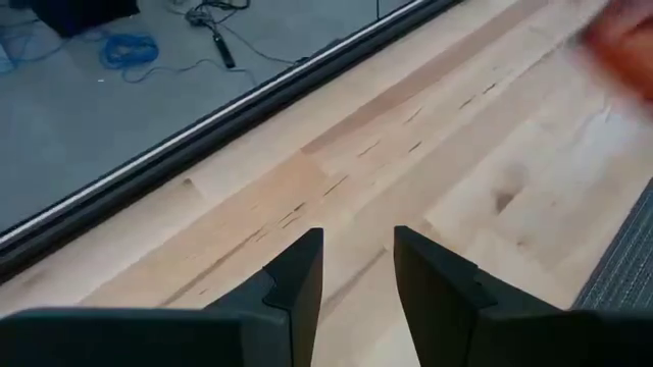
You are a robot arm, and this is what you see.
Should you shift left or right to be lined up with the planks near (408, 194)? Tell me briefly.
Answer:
Measured against the claw, the planks near (408, 194) lies right.
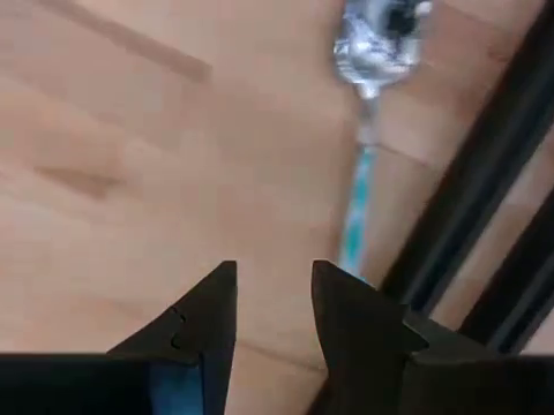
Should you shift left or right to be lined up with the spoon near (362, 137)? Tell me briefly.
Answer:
Measured against the claw, the spoon near (362, 137) lies right.
